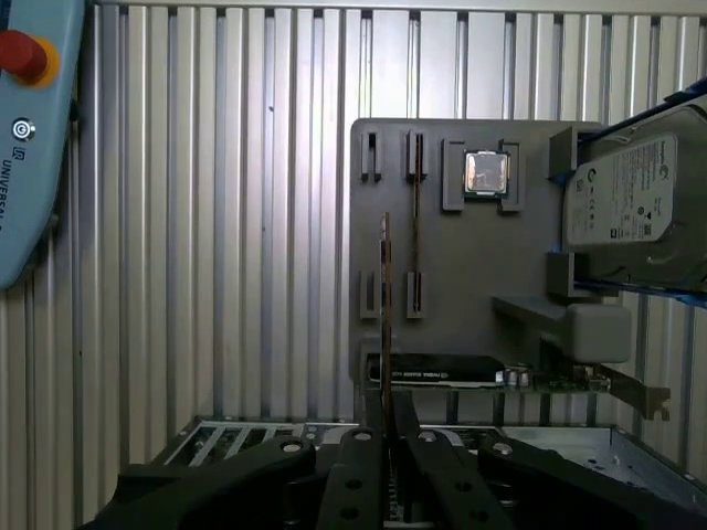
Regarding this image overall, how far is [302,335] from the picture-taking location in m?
0.362

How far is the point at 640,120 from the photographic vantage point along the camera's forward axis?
261 millimetres

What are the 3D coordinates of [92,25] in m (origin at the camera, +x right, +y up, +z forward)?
(-0.213, 0.198, 0.351)

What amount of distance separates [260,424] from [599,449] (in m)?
0.274

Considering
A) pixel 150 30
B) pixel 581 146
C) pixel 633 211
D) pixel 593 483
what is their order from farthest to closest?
1. pixel 150 30
2. pixel 581 146
3. pixel 633 211
4. pixel 593 483

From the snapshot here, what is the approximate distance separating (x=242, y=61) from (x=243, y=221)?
130 millimetres

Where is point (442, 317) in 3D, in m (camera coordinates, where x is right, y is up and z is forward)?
(0.072, -0.039, 0.354)

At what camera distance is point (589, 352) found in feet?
0.715

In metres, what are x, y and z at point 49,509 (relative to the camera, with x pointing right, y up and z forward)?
(-0.259, -0.204, 0.366)

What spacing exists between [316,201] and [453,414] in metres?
0.212

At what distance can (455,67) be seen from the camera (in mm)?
353

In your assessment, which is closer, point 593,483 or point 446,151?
point 593,483

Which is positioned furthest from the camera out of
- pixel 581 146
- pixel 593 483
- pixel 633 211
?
pixel 581 146

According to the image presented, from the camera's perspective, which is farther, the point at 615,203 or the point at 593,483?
the point at 615,203

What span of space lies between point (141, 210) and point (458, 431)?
314mm

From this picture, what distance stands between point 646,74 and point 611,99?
0.036m

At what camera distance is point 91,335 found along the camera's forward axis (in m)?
0.361

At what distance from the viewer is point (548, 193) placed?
35.0 cm

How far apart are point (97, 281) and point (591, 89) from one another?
1.431 feet

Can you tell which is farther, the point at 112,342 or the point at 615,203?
the point at 112,342

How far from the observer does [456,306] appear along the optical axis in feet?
1.161

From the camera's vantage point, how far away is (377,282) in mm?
347

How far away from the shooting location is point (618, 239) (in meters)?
0.278
